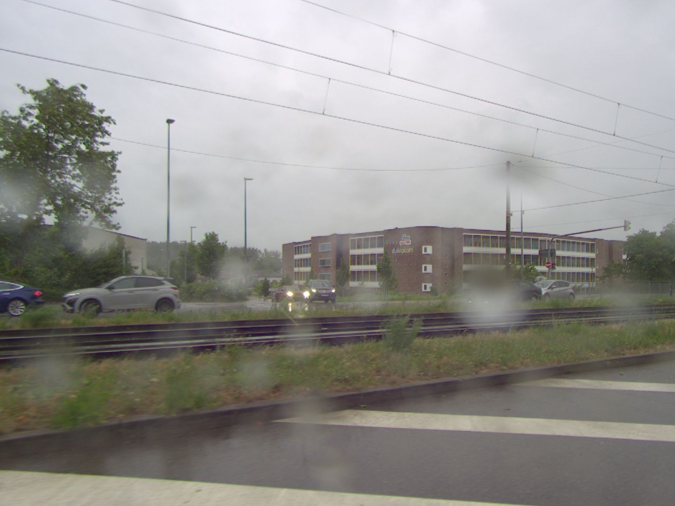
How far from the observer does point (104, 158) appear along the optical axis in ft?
85.6

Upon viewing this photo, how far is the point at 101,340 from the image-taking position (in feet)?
32.4

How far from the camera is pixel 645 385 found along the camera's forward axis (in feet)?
21.6

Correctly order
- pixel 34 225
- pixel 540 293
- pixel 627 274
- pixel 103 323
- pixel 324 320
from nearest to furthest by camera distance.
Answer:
pixel 103 323, pixel 324 320, pixel 540 293, pixel 34 225, pixel 627 274

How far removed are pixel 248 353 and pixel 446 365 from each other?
277 centimetres

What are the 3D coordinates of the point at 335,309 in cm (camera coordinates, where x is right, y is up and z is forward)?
(-7, -177, 1602)

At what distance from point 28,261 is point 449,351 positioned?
30.6 meters

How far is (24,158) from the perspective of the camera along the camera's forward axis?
2820 cm

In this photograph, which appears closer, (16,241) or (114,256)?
(16,241)

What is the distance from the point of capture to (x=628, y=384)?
21.6 feet

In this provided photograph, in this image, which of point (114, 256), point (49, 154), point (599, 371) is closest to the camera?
point (599, 371)

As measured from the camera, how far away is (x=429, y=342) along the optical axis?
27.6ft

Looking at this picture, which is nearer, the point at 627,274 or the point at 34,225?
the point at 34,225

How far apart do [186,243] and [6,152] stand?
25862 millimetres

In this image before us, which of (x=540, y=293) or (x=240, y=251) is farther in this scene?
(x=240, y=251)

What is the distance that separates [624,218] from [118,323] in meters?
39.7

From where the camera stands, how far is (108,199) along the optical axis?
26814 millimetres

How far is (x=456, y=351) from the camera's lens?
24.9 feet

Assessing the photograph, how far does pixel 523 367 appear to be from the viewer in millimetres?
7048

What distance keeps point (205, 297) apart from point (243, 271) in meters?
5.56

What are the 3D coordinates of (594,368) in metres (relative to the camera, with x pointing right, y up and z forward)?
(4.03, -1.74, 7.69)

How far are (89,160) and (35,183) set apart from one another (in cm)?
301

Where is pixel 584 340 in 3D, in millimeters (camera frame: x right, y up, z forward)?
(4355, -1494, 8682)
